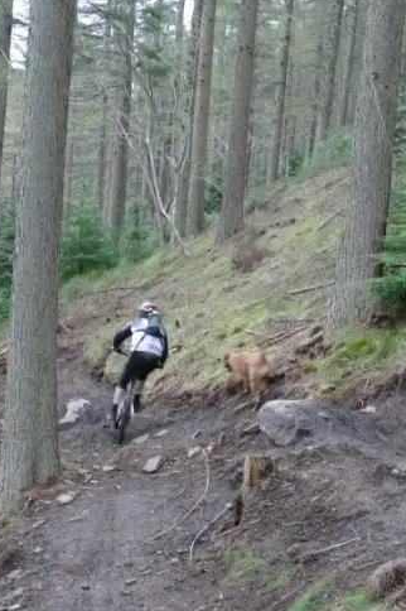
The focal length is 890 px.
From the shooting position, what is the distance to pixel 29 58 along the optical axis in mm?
9678

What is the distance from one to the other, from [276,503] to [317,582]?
5.07 ft

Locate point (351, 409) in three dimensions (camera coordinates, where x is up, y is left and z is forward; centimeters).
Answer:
(-106, -151, 892)

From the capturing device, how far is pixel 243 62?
1915 cm

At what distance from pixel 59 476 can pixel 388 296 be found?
4.31 meters

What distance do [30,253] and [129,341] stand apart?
7331 mm

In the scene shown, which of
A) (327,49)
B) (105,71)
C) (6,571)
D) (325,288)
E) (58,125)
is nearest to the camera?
(6,571)

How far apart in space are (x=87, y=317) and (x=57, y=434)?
432 inches

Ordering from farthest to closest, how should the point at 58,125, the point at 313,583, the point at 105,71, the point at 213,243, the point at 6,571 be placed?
the point at 105,71 → the point at 213,243 → the point at 58,125 → the point at 6,571 → the point at 313,583

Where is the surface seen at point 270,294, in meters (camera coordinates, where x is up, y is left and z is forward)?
(0.17, -1.09, 14.35)

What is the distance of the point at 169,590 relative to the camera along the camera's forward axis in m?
6.99

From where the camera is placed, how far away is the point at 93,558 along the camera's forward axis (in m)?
7.94

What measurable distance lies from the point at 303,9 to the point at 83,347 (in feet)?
92.0

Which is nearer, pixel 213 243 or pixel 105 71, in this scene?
pixel 213 243

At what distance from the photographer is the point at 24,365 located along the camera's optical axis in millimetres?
9869

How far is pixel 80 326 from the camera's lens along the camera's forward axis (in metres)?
20.6

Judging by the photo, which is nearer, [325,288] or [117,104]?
[325,288]

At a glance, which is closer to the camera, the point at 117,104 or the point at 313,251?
the point at 313,251

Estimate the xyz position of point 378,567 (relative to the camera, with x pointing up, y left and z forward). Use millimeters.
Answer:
(-1670, -1123, 5511)

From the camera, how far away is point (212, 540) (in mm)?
7631

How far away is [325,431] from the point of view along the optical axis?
815cm

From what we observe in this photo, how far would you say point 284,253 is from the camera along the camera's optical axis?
16523 mm

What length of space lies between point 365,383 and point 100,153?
110 ft
